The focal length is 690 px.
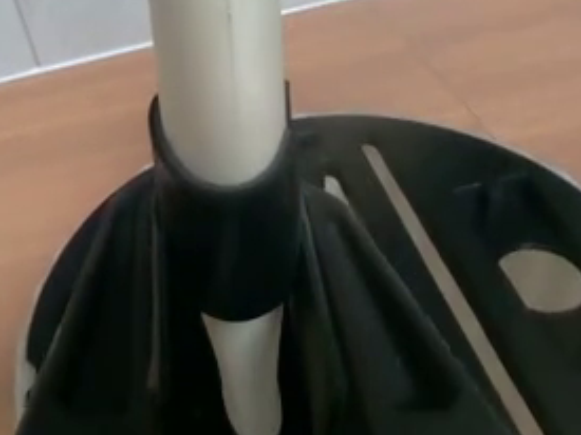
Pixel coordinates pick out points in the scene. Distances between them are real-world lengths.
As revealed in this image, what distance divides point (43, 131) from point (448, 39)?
0.323 m

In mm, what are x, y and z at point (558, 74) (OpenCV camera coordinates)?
(186, -101, 531)

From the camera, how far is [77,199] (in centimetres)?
44.7

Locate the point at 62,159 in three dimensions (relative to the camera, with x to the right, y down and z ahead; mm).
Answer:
(-163, -42, 476)

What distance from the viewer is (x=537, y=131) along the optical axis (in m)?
0.485

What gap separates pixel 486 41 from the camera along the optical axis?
56.7 centimetres

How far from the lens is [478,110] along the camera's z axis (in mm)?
503

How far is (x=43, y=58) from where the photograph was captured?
569 mm

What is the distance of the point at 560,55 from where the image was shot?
1.800 ft

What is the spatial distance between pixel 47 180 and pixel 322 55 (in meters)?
0.237

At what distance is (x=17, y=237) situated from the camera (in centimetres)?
42.2

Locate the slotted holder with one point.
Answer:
(563, 357)

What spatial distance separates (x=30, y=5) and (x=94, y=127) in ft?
0.419

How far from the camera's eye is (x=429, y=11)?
0.604m
